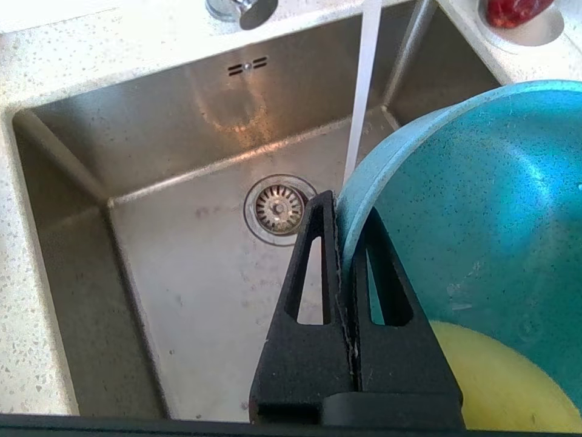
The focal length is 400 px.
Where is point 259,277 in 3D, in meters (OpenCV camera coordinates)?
(-0.045, 0.085, 0.567)

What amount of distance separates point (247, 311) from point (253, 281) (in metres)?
0.04

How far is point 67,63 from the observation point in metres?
0.42

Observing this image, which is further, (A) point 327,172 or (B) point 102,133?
(A) point 327,172

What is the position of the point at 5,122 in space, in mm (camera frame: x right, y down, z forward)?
(-276, -92, 387)

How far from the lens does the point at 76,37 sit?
0.44m

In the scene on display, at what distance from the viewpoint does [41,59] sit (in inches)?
16.69

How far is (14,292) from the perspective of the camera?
0.31 meters

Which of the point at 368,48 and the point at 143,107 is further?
the point at 143,107

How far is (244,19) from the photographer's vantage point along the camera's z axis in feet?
1.27

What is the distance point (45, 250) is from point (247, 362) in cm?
28.0

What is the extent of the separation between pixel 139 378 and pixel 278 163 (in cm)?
36.8

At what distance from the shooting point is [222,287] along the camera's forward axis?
0.56m

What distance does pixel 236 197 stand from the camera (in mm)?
617

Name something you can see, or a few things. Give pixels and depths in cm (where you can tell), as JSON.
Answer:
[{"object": "sink", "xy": [182, 292], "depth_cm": 54.9}, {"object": "teal bowl", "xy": [515, 212]}, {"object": "drain strainer", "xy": [277, 208], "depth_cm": 61.5}]

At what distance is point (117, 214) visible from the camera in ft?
1.93

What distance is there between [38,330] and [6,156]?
0.561ft

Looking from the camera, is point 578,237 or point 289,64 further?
point 289,64
